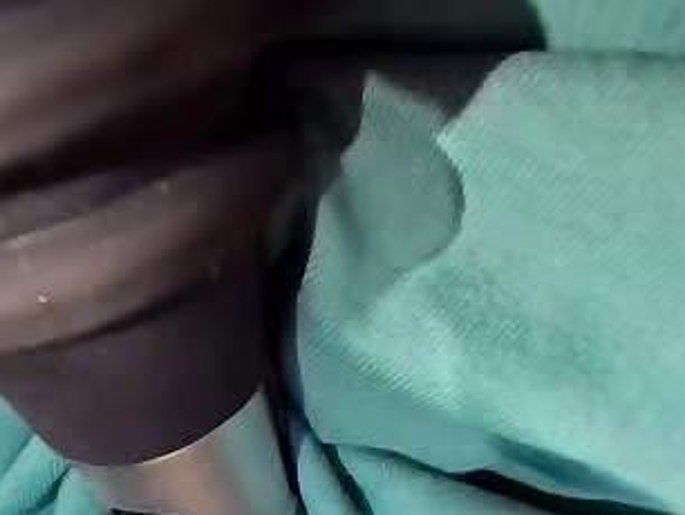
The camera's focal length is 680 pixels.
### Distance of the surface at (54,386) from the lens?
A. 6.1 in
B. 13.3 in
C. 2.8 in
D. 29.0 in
C

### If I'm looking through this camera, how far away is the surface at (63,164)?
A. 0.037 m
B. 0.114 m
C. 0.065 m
C

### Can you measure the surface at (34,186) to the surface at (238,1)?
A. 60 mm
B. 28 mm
B

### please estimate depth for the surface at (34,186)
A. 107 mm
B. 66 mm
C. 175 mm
B

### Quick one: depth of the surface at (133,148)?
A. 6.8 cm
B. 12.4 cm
A

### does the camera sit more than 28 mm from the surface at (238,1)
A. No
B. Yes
B

